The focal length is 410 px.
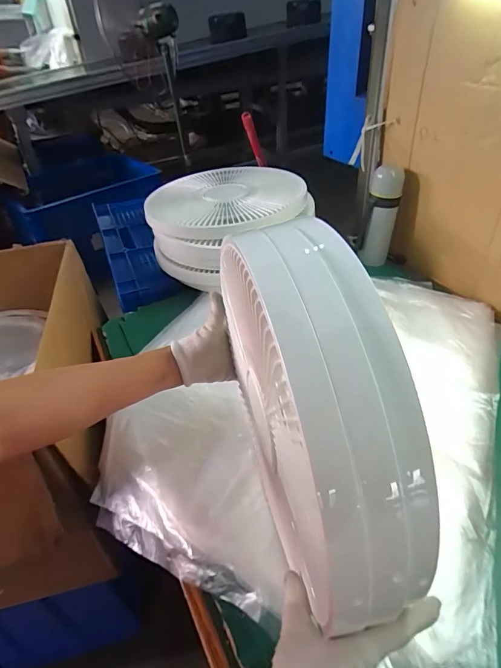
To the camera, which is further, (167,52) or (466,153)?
(167,52)

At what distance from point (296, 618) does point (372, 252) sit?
77.3 centimetres

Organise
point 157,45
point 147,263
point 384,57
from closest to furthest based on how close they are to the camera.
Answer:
point 384,57 → point 147,263 → point 157,45

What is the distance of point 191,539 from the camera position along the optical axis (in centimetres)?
47.5

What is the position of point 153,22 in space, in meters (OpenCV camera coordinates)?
(-0.497, -1.607, 2.123)

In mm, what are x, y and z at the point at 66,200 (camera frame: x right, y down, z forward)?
(-931, -674, 2083)

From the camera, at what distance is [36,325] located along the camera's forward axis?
0.885 meters

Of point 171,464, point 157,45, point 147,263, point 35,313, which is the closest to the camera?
point 171,464

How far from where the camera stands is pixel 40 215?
2147 millimetres

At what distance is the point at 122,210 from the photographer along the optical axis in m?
1.288

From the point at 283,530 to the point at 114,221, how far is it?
114.1 centimetres

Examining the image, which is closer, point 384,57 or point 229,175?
point 384,57

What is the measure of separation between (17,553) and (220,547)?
33.2cm

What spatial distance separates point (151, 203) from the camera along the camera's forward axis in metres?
0.910

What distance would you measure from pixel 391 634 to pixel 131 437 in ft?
1.339

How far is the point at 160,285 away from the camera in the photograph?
2.994 feet

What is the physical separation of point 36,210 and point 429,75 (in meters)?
1.957

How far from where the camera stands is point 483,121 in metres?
0.681

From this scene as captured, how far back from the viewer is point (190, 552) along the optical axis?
18.30 inches

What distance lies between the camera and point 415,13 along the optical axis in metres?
0.710

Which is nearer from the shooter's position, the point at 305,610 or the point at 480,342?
the point at 305,610

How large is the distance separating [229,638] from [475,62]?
2.813ft

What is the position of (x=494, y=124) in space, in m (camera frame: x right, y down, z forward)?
(0.396, -0.339, 0.669)
